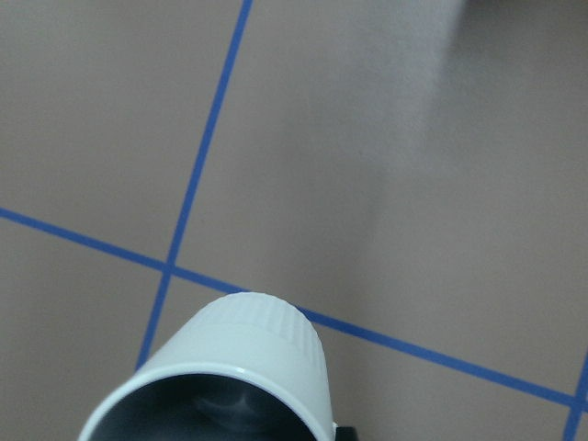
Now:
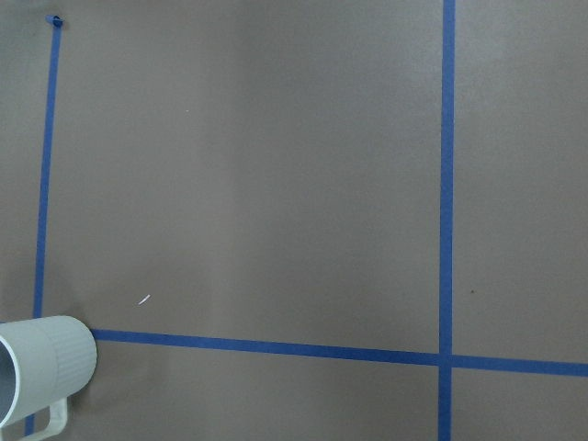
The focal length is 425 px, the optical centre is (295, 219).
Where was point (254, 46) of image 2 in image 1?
[139, 27]
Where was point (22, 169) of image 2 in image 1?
out of view
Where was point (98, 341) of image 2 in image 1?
out of view
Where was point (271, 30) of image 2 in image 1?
[156, 16]
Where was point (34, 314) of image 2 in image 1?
out of view
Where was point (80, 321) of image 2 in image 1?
out of view
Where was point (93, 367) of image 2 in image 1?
out of view
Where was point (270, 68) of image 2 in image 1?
[148, 51]
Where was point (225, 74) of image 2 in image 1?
[108, 47]
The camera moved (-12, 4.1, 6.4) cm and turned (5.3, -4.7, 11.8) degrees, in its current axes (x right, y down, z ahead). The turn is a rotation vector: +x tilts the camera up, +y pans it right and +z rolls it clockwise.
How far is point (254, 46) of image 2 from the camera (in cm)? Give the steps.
Match in image 1: (139, 27)
Lens distortion: small
Without the rotation = (139, 27) rotated by (-5.3, 4.7, -11.8) degrees = (152, 107)
Parallax in x = 152 - 254 = -102 px
Pixels from centre = 152 - 295 = -143 px
Depth = (focal length · move right - pixels from centre · move ahead) / parallax = (425 · (-12) - (-143) · 6.4) / (-102) = (-5100 - (-915.2)) / (-102) = -4184.8 / (-102) = 41.0 cm
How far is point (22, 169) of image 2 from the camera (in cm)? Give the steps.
Match in image 1: out of view, so can't triangulate
Depth ≈ 44.8 cm
